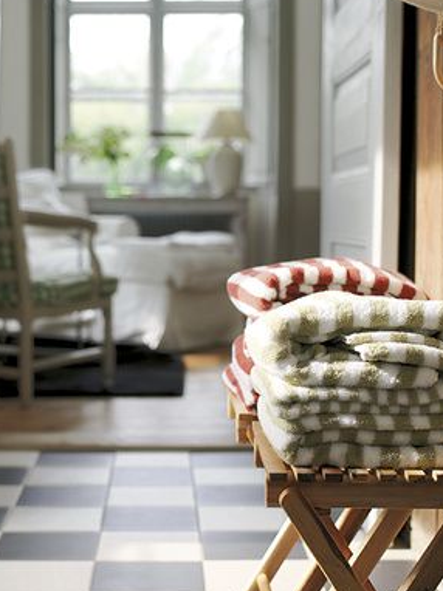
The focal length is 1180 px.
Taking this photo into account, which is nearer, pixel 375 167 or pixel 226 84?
pixel 375 167

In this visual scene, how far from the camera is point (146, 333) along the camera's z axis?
5.81m

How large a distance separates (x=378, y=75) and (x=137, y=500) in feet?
4.22

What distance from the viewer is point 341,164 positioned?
10.9 ft

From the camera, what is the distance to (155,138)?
23.9ft

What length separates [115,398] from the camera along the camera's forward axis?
15.3 feet

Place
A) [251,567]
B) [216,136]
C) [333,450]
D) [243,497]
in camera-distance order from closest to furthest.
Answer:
1. [333,450]
2. [251,567]
3. [243,497]
4. [216,136]

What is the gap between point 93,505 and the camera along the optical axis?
3.12 m

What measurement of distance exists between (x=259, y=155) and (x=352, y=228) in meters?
4.13

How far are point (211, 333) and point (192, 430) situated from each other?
213cm

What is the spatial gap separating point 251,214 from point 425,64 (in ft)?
14.8

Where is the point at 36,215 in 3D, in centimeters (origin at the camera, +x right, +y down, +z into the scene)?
(-74, -32, 471)

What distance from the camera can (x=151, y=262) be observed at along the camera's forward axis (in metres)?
5.79

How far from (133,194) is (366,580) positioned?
5.36m

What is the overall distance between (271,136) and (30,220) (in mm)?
2494

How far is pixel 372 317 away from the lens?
1627 millimetres

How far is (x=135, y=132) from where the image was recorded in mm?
7284

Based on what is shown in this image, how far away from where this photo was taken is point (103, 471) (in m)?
3.50

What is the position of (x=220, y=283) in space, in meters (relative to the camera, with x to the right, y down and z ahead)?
(0.00, -0.06, 6.12)

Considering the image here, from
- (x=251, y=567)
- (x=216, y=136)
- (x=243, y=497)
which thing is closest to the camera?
(x=251, y=567)

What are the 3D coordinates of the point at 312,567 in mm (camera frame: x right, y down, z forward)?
(149, 451, 2003)

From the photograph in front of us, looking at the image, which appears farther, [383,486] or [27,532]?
[27,532]

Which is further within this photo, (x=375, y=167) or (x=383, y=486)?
(x=375, y=167)
